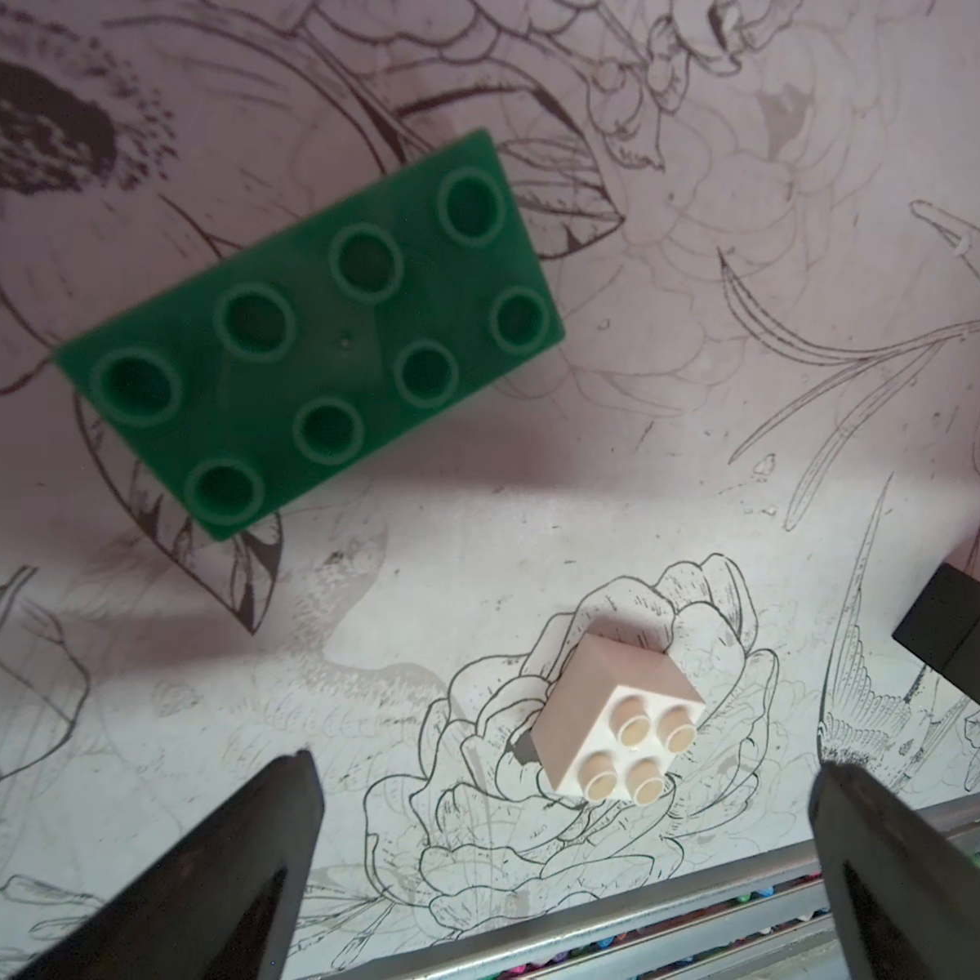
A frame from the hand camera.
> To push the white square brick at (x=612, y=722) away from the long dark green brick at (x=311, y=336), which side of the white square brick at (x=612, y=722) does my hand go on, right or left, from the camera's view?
left
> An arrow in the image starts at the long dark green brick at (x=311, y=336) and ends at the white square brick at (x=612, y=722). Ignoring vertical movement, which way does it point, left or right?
right
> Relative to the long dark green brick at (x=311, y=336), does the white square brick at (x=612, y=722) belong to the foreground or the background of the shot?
the background
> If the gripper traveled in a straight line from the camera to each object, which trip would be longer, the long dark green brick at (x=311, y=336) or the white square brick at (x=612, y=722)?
the white square brick
